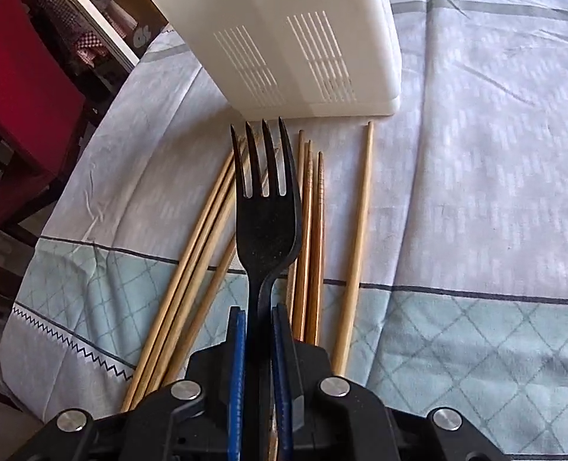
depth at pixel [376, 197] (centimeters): 22
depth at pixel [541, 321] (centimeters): 15
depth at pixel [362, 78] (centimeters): 22
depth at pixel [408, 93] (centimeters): 25
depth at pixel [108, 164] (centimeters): 36
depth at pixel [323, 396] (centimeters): 8
